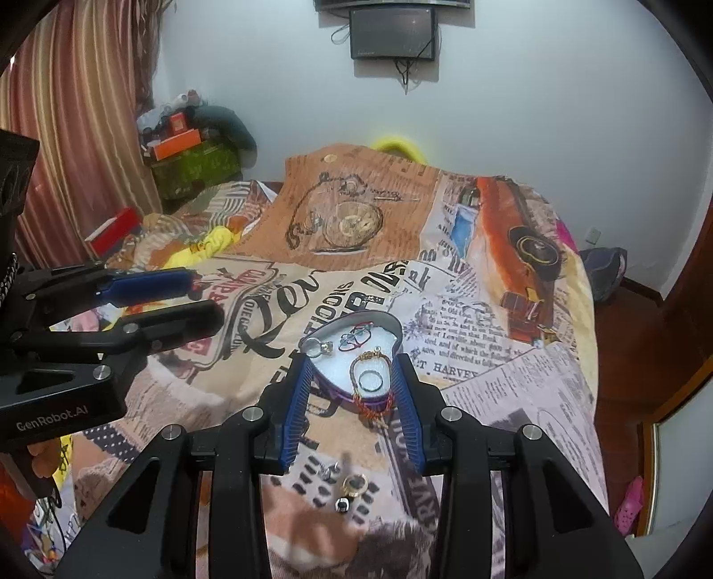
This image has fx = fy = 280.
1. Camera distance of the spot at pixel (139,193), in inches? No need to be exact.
about 52 in
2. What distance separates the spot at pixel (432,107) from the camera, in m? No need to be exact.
about 1.03 m
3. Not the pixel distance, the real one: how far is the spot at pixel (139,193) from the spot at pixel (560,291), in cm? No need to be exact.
about 208 cm
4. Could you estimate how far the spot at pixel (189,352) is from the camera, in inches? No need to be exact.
about 11 in
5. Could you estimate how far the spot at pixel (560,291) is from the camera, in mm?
about 449 mm
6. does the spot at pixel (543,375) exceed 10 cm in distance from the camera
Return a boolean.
true
